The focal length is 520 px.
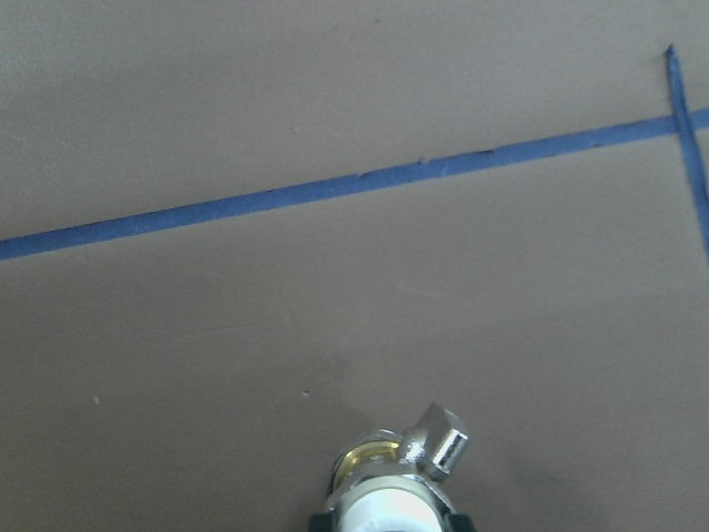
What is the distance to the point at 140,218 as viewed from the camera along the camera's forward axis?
0.858ft

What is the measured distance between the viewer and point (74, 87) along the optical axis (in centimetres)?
26.7

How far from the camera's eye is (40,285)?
25.9 centimetres

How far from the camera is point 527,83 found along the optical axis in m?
0.27

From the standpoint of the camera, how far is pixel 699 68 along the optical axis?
0.872ft

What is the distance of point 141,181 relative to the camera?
0.26 meters

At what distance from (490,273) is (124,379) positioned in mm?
189

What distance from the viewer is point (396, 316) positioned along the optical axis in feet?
0.84

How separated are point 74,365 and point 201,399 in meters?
0.07

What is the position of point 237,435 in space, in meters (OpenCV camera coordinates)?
(-0.057, 0.081, 0.252)

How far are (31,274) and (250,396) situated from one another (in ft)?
0.42

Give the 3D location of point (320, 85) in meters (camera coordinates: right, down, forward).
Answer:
(-0.018, -0.094, 0.266)

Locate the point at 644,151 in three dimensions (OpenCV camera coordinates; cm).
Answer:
(14.7, -6.0, 26.2)

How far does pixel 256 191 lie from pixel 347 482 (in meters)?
0.15

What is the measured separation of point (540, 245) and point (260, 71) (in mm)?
168

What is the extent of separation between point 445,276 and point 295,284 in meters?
0.07

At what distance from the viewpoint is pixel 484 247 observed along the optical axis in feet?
0.85

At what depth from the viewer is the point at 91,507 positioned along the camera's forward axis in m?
0.25
